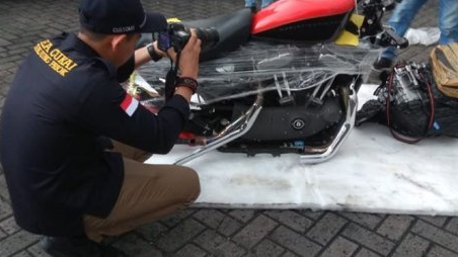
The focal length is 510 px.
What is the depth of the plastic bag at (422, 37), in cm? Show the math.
Edges: (404, 36), (440, 36)
Physical span ≈ 37.6 cm
Span in pixels = 440 − 404 = 36 px
Distance from the camera = focal length × physical span / span in pixels = 510 × 37.6 / 36 = 532.7 cm
